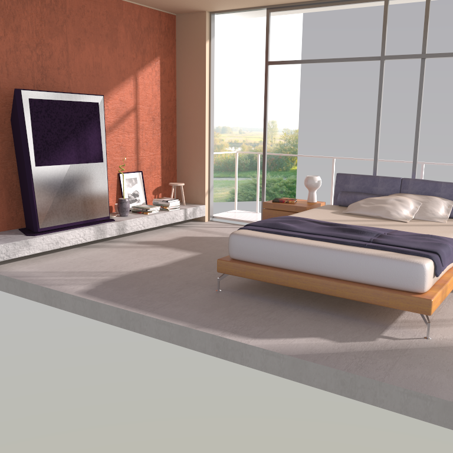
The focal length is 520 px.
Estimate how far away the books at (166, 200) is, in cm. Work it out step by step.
Edges: (153, 201), (179, 199)
Physical span ≈ 38.8 cm
Span in the image = √((179 − 153)² + (201 − 199)²) = 26 px
Distance = focal length × physical span ÷ span in the image = 520 × 38.8 ÷ 26 = 776.0 cm
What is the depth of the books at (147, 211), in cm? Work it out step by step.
Edges: (130, 211), (158, 211)
Physical span ≈ 40.0 cm
Span in the image = 158 − 130 = 28 px
Distance = focal length × physical span ÷ span in the image = 520 × 40.0 ÷ 28 = 742.9 cm
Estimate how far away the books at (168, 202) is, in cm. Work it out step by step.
Edges: (152, 202), (180, 202)
Physical span ≈ 40.5 cm
Span in the image = 180 − 152 = 28 px
Distance = focal length × physical span ÷ span in the image = 520 × 40.5 ÷ 28 = 752.1 cm
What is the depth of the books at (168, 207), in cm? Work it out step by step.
Edges: (160, 208), (179, 207)
Physical span ≈ 29.3 cm
Span in the image = √((179 − 160)² + (208 − 207)²) = 19 px
Distance = focal length × physical span ÷ span in the image = 520 × 29.3 ÷ 19 = 801.9 cm
